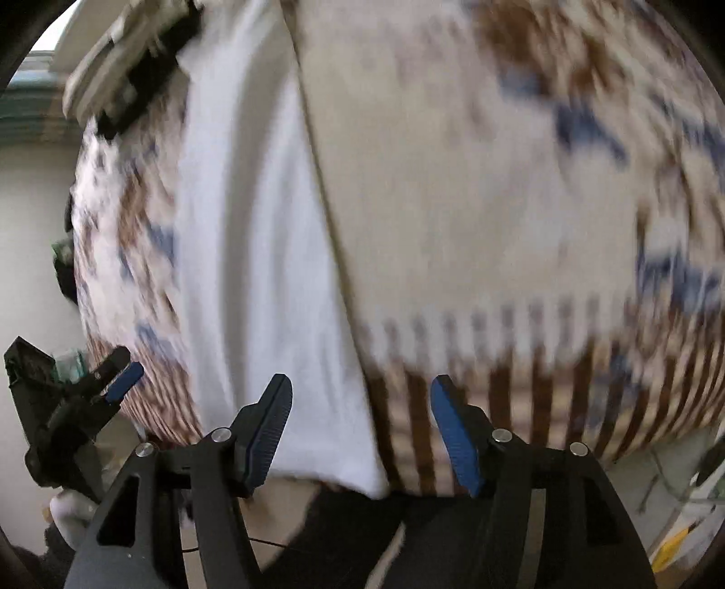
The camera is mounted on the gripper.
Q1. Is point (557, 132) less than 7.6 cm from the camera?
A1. No.

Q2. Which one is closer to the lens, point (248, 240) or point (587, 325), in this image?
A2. Point (587, 325).

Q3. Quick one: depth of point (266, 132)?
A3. 23.4 cm.

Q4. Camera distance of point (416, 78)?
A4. 17.6 cm.

